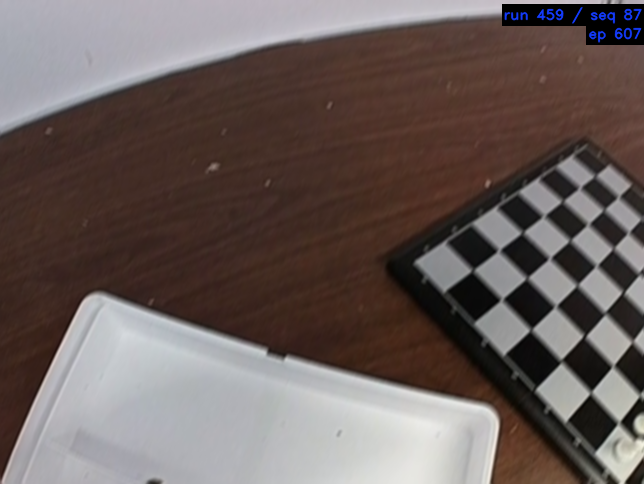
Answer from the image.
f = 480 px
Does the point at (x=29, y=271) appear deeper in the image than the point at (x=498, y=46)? No
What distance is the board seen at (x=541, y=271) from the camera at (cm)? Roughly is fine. 35
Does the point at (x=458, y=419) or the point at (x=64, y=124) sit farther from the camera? point at (x=64, y=124)
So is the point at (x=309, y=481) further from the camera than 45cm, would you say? No
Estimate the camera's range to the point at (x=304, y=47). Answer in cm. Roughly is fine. 55
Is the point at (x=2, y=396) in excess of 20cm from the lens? Yes
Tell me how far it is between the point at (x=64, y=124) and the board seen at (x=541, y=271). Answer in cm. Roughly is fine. 50
